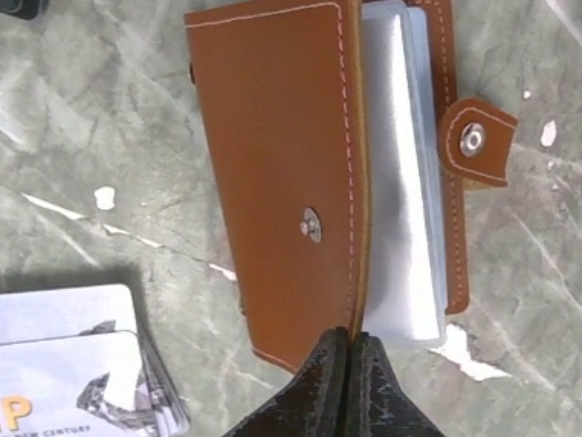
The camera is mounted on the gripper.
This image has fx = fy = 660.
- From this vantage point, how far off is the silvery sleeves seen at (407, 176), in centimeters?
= 17.0
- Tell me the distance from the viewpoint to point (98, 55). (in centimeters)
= 20.1
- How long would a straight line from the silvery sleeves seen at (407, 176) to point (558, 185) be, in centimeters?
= 7.7
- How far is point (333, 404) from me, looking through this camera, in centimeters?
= 9.8
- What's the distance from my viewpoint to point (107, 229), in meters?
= 0.215
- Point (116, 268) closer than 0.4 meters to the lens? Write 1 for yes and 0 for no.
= 1
